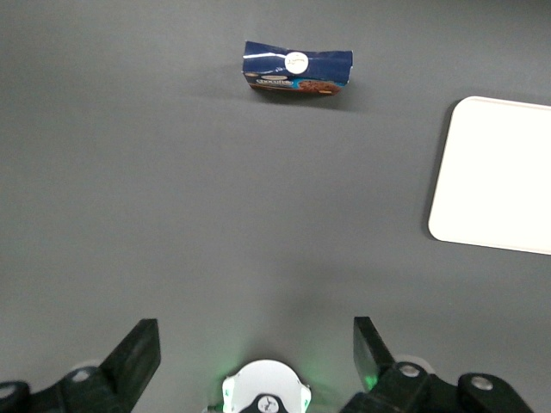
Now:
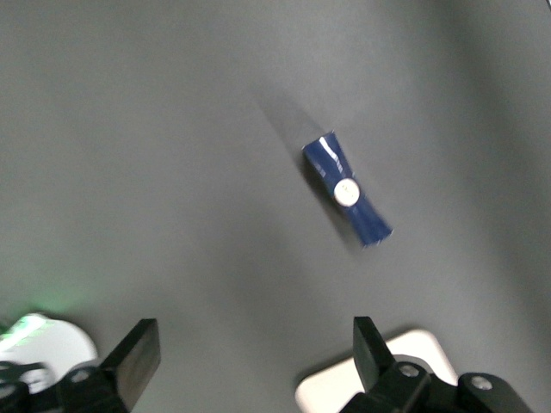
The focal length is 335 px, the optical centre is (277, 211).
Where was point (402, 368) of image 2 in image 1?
on the gripper
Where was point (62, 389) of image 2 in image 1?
on the gripper
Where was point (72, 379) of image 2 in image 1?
on the gripper
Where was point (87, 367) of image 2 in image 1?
on the gripper
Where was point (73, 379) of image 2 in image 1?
on the gripper
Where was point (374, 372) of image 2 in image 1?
on the gripper
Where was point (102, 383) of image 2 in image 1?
on the gripper
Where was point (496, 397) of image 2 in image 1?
on the gripper
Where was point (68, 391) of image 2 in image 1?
on the gripper
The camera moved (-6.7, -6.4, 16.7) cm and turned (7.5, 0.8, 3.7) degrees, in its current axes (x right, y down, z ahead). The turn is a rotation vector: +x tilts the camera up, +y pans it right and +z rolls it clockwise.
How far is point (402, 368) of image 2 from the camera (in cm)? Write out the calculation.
Match in image 1: it moves with the camera, so can't triangulate
Depth ≈ 10.4 cm
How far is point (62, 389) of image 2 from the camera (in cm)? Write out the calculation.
Match in image 1: it moves with the camera, so can't triangulate
Depth ≈ 9.8 cm
